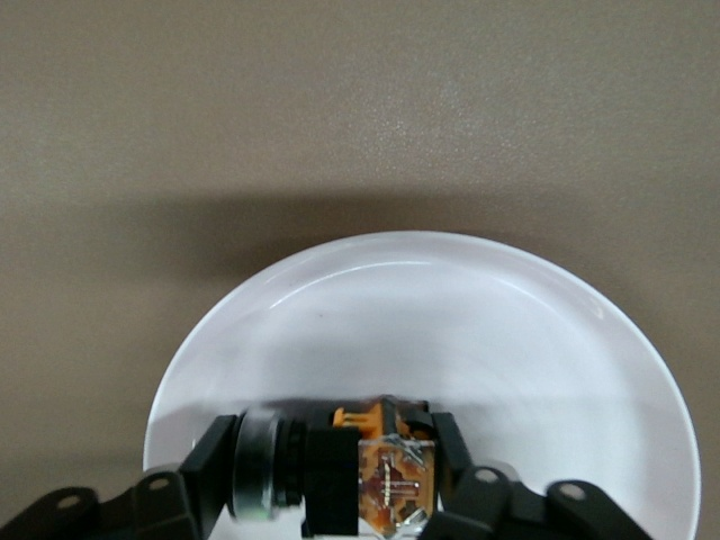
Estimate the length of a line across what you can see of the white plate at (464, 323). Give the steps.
Actual size ≈ 16.2 cm
Opposite edges: (189, 336), (684, 404)
Size in pixels = √((684 − 189)² + (404 − 336)²) = 500 px
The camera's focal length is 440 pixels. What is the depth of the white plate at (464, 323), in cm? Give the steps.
Depth = focal length × actual size ÷ size in pixels = 440 × 16.2 ÷ 500 = 14.3 cm
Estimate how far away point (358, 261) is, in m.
0.15
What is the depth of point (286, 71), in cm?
14.1
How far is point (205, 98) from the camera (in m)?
0.14
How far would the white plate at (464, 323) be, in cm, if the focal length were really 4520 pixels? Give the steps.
Depth = focal length × actual size ÷ size in pixels = 4520 × 16.2 ÷ 500 = 146.4 cm
